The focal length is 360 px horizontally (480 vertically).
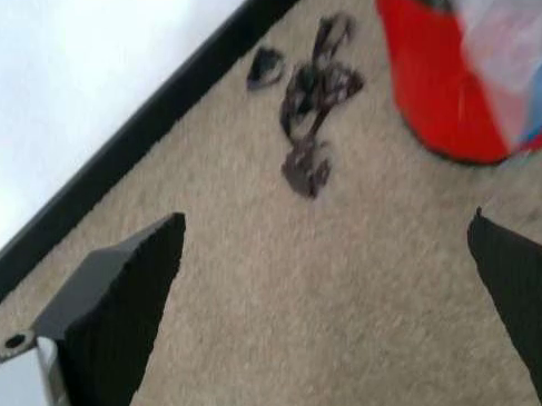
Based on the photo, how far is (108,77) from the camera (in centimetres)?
48.8

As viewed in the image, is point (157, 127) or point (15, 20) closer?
point (15, 20)

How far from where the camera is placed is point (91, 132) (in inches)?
20.16

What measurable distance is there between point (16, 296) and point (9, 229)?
8.9 centimetres

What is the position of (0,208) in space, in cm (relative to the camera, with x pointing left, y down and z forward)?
(36.2, 0.6, 50.6)

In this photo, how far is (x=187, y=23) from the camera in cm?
49.9

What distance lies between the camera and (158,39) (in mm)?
493

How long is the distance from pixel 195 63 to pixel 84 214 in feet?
0.780

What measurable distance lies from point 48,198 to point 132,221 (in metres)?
0.125

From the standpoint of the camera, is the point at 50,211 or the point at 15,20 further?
the point at 50,211

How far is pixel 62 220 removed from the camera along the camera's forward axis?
54.7 cm

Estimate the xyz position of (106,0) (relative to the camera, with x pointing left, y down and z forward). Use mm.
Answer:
(194, -180, 448)

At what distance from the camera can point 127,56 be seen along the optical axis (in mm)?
486

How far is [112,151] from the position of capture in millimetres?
530

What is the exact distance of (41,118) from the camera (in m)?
0.477

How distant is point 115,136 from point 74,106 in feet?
0.190

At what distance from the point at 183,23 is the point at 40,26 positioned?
0.161 metres

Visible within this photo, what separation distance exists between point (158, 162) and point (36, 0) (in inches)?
7.59

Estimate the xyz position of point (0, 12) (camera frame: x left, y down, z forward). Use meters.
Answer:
(0.289, -0.153, 0.412)

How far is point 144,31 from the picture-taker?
481 mm
